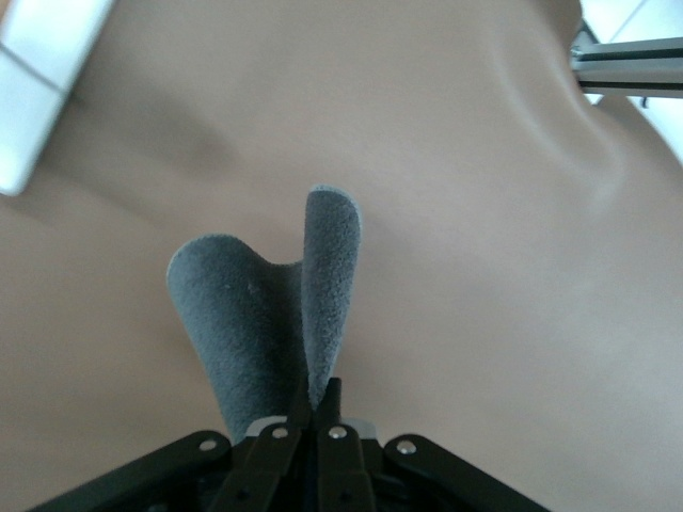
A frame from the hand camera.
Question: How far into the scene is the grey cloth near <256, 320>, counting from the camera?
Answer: approximately 18.0 centimeters

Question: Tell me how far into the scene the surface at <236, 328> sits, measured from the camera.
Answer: approximately 17.7 centimeters

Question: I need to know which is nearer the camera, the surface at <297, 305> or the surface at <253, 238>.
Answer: the surface at <297, 305>

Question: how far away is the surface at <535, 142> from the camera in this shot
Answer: approximately 50.9 centimeters

